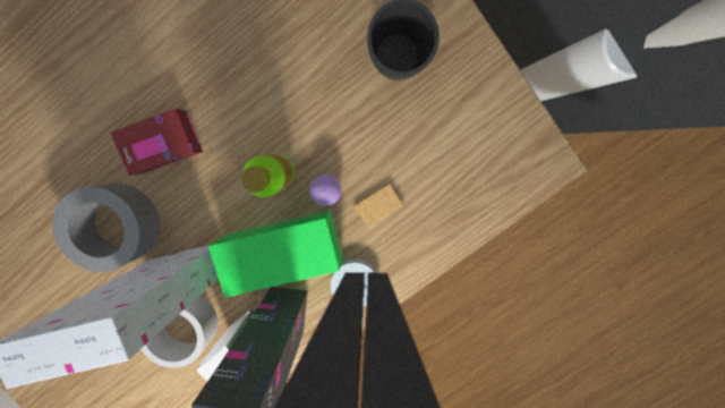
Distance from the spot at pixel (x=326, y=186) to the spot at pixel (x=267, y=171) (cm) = 8.3 cm
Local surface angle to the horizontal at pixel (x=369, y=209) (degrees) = 0°
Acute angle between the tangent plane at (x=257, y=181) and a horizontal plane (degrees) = 0°
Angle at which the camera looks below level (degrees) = 80°
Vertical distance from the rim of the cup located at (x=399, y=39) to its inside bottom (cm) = 8.0 cm
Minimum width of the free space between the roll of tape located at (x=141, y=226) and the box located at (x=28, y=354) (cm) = 1.0 cm
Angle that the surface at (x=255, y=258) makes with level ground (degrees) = 0°
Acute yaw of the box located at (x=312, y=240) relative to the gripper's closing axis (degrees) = 14°
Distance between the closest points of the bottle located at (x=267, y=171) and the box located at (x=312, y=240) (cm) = 4.5 cm
